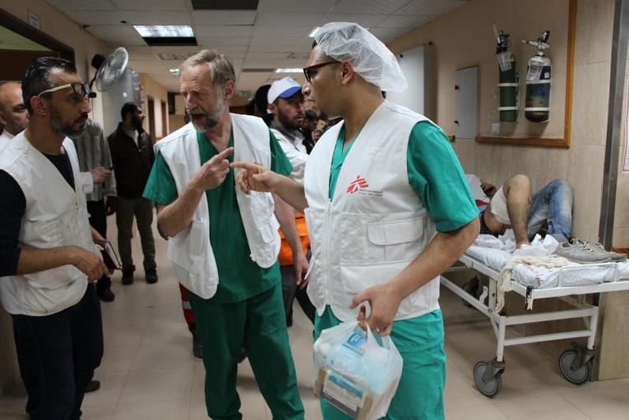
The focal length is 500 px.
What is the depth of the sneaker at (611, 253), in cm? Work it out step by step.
Edges: (593, 246), (628, 259)
Real span across the view ≈ 19.4 cm
Apparent span = √((628 − 593)² + (259 − 246)²) = 37 px
Distance from the camera = focal length × real span ÷ apparent span = 500 × 19.4 ÷ 37 = 262.2 cm
